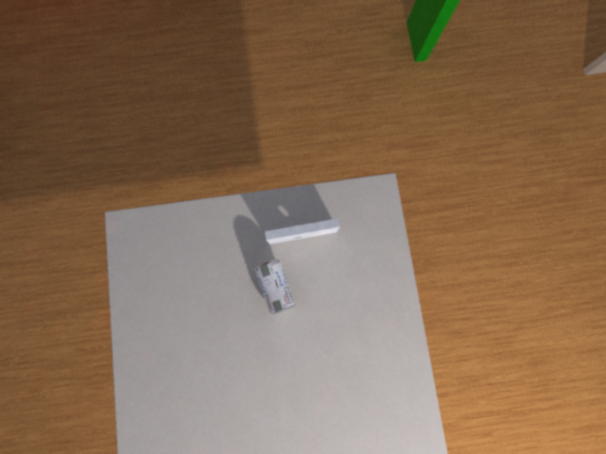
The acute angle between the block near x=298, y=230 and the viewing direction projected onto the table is 80 degrees.
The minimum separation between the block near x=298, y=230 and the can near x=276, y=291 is 0.046 meters.
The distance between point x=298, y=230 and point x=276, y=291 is 0.156 meters.
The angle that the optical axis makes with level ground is 81 degrees.
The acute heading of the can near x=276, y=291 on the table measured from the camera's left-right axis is 70 degrees.
